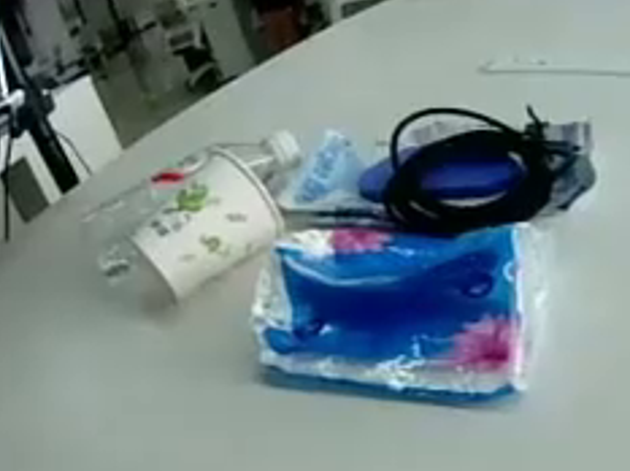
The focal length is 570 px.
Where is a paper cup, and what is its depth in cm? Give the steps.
Pixel: (223, 220)
Edge pixels: (160, 278), (259, 178)
Apparent size = sqrt((259 - 160)^2 + (278 - 178)^2) = 141 px
True size ≈ 8.7 cm
Distance = focal length * true size / apparent size = 570 * 8.7 / 141 = 35.2 cm
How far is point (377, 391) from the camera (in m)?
0.255
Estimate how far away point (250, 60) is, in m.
3.869
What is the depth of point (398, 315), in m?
0.270
